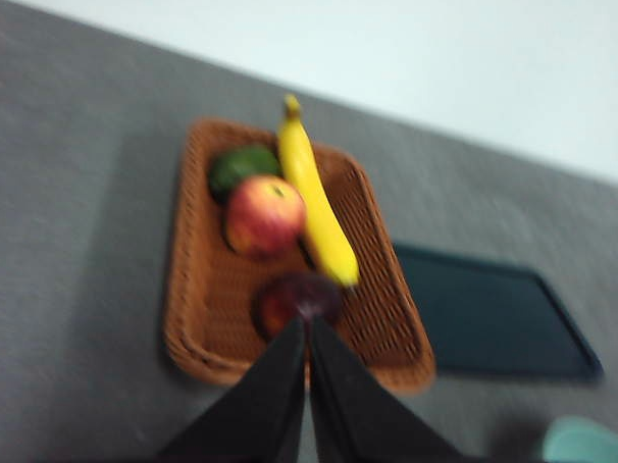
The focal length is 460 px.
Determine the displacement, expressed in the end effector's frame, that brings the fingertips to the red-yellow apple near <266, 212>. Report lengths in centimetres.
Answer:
The gripper should go 3.5 cm to the left, 5.7 cm down and 25.2 cm forward.
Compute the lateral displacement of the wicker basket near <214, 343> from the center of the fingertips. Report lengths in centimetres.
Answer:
Should be 7.0 cm to the left.
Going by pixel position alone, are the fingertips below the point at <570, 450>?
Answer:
No.
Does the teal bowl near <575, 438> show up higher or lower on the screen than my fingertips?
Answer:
In the frame, the teal bowl near <575, 438> appears lower than the fingertips.
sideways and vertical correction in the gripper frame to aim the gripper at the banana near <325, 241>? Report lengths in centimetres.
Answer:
The alignment correction needed for the banana near <325, 241> in the gripper's frame is 1.6 cm to the right and 9.5 cm down.
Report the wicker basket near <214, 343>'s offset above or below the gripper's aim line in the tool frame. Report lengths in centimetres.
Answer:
The TCP, moving up or down in the tool frame to center on the wicker basket near <214, 343>, needs to go 13.6 cm down.
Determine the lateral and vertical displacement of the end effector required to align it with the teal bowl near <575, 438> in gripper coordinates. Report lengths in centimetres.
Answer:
Aligning the claw with the teal bowl near <575, 438> in the gripper's frame takes 21.2 cm to the right and 22.1 cm down.
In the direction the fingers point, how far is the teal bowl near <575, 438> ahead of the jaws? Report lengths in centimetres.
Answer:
Looks like 17.9 cm.
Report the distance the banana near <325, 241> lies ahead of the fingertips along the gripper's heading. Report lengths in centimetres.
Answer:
Roughly 28.2 cm.
